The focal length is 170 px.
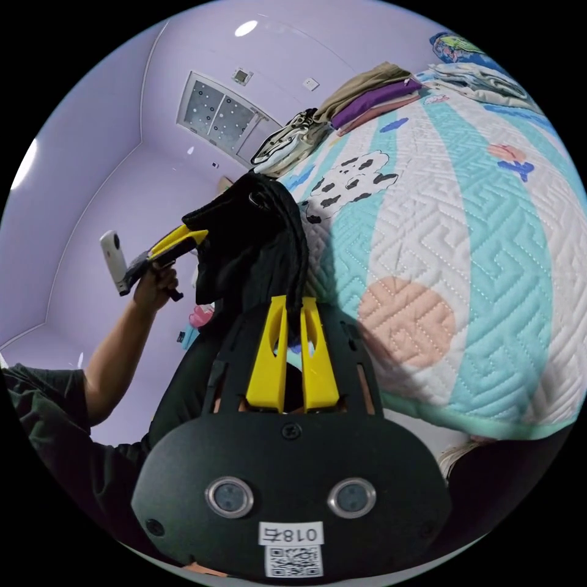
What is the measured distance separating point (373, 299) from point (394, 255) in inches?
1.60

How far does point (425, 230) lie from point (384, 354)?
105mm

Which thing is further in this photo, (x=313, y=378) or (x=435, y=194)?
(x=435, y=194)

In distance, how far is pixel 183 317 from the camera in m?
2.420

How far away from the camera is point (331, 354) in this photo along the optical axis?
7.8cm

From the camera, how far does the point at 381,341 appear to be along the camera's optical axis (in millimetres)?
125

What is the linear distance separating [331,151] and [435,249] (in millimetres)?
515

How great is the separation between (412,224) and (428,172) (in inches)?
3.61

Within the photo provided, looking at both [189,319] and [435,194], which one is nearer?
[435,194]

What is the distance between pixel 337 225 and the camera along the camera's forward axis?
0.202 meters

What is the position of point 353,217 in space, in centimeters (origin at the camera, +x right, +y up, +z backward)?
(6.8, 9.6, -18.4)

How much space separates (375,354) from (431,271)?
78 mm

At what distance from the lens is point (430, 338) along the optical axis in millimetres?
95

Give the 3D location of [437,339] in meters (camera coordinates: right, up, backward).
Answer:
(0.095, -0.026, -0.091)

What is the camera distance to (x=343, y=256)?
17.1cm

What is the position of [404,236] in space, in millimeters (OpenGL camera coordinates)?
(92, 53, -123)

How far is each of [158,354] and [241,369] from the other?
10.193 ft

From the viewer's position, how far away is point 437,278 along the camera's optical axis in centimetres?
9.6

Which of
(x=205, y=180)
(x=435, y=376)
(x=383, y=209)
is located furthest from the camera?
(x=205, y=180)

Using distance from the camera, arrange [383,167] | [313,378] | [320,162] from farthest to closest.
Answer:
[320,162] → [383,167] → [313,378]

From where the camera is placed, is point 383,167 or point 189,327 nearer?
point 383,167

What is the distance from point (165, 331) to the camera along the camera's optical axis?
7.358 ft

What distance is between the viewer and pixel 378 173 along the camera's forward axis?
0.645ft
